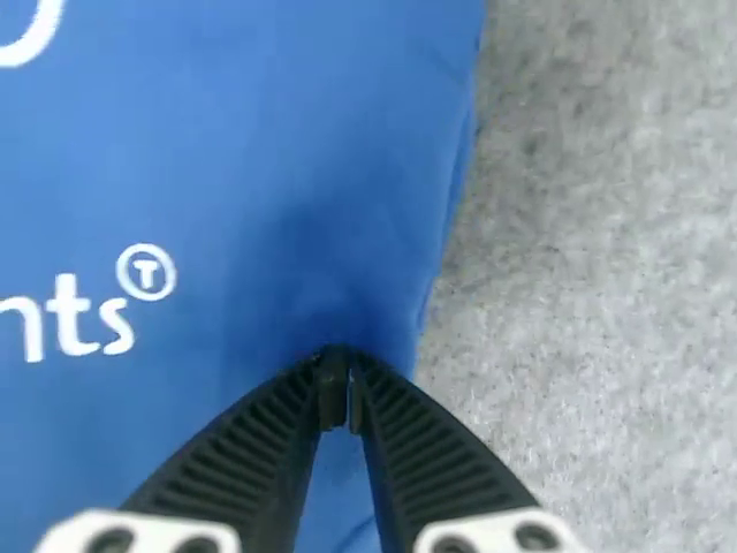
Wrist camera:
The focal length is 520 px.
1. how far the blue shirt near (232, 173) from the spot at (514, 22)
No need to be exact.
3 inches
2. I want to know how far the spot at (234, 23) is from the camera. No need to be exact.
4 inches
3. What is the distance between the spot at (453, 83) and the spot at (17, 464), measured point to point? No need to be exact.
6 inches
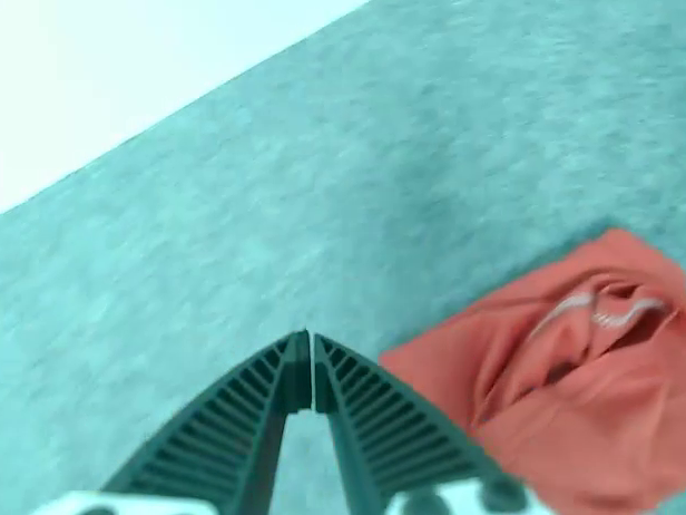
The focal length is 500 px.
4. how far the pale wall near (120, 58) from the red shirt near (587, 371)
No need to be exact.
13 inches
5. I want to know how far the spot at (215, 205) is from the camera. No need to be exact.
14 inches
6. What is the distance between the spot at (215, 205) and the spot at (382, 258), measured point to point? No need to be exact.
5 inches
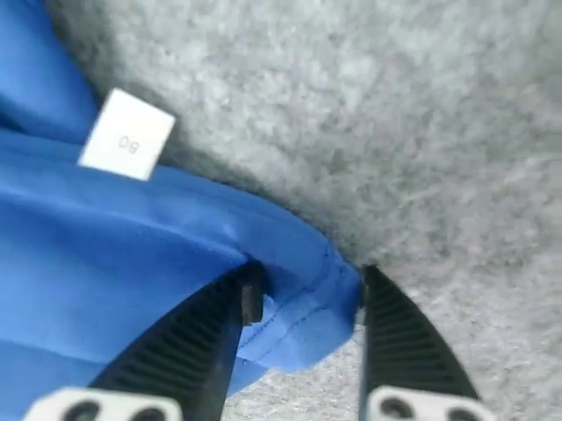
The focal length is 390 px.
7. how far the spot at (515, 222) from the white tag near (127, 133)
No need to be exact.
4 inches
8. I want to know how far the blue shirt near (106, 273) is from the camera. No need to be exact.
4 inches
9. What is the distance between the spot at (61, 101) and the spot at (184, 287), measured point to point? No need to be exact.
2 inches
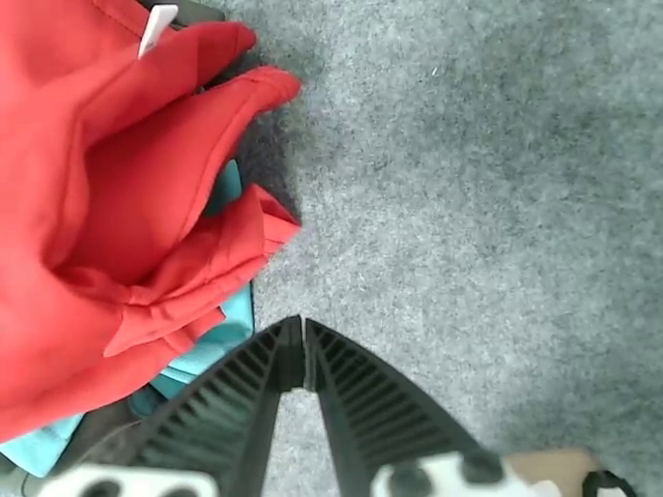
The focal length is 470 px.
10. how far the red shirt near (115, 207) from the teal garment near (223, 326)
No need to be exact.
5 inches
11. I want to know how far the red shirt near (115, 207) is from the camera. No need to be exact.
5 inches
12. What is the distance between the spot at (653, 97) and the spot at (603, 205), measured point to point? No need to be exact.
2 inches
